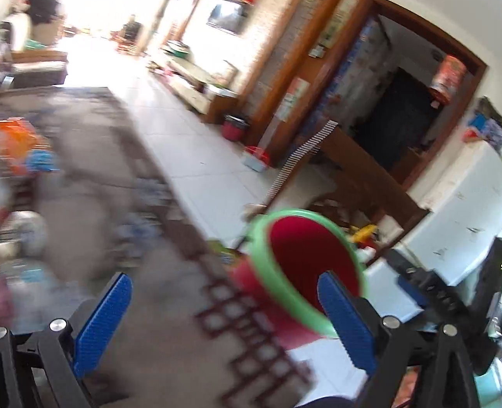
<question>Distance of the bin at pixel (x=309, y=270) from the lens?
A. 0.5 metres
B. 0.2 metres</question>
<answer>A</answer>
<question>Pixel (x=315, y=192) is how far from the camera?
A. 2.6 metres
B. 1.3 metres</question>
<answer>A</answer>
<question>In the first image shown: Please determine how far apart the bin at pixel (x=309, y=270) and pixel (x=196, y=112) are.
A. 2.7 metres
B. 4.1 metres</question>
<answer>A</answer>
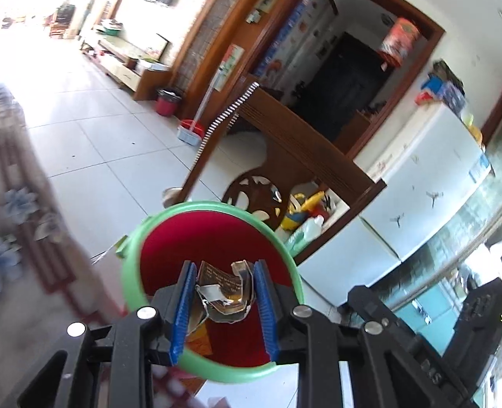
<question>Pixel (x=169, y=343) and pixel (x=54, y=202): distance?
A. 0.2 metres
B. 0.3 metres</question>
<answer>B</answer>
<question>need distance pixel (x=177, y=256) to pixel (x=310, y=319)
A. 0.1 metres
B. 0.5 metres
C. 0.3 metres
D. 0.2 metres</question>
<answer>C</answer>
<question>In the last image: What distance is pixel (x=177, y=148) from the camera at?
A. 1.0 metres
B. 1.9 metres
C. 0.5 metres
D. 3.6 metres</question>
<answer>B</answer>
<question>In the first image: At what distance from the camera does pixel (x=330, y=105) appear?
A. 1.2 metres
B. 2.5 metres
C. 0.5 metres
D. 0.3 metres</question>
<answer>B</answer>
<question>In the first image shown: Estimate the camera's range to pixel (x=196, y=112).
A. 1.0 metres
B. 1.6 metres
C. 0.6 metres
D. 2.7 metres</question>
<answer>D</answer>
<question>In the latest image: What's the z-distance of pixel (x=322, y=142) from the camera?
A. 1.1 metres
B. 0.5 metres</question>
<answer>B</answer>
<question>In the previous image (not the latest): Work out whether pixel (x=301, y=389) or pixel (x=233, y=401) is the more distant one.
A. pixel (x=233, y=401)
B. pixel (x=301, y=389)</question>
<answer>B</answer>
